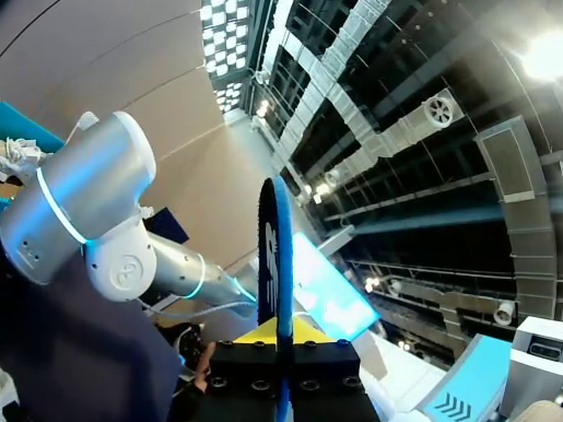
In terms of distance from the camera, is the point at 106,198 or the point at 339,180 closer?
the point at 106,198

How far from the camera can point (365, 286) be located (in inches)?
314.69

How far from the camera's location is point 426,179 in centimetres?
441.8

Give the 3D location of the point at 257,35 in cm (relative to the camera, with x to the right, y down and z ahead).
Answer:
(-71.8, -502.0, 517.2)

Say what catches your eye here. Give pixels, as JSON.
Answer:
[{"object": "insole", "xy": [272, 257]}]

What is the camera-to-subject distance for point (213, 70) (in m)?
5.509

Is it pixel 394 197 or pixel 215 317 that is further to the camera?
pixel 394 197

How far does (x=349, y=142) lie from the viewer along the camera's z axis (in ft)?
18.541

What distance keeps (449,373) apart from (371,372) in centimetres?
96.4

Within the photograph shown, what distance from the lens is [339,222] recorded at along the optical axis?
27.307 feet

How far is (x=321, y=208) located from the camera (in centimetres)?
864.9

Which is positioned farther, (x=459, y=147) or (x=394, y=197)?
(x=394, y=197)

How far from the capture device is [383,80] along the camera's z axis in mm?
3911

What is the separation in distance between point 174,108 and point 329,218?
734.8 centimetres

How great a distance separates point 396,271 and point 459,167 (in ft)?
13.217

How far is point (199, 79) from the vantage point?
206.2 cm

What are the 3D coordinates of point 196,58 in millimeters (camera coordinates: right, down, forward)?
(-871, -1571, 1871)

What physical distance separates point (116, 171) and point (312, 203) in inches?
336.62
